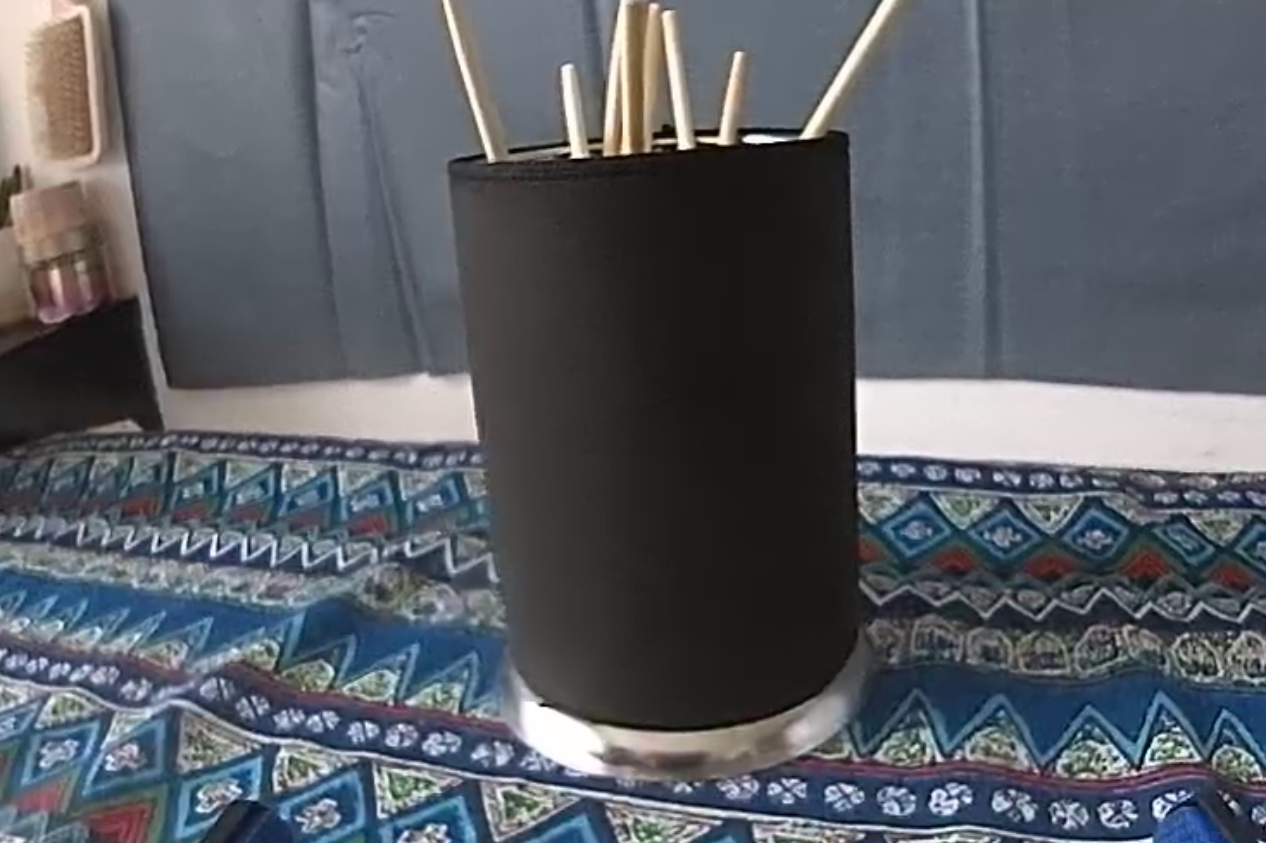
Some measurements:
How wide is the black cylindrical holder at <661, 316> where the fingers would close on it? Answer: 9.9 centimetres
